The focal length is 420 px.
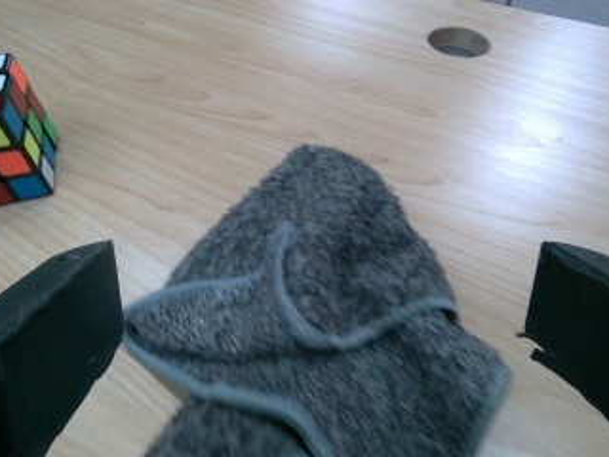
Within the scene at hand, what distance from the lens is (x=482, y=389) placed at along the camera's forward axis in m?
0.147

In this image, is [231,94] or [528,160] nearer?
[528,160]

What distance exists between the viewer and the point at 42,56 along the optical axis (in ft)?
1.053

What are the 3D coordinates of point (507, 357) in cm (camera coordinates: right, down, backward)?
(8.6, 5.5, -17.9)

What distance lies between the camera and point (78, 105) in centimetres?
28.2

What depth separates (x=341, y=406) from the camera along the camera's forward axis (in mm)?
137

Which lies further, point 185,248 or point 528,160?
point 528,160

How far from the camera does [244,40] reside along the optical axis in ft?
1.106

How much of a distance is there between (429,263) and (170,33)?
296 millimetres

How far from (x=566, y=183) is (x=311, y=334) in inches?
7.46

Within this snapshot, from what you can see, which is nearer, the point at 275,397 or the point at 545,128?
the point at 275,397

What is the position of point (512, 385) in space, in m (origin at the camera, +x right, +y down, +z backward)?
(0.085, 0.064, -0.171)

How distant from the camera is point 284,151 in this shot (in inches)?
10.05

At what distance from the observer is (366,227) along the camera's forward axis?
17.5cm

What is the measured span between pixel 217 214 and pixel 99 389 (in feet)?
0.330

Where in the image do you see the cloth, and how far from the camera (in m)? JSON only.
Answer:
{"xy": [324, 315], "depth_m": 0.150}

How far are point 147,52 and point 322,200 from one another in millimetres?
240

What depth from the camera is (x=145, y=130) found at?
26.6cm
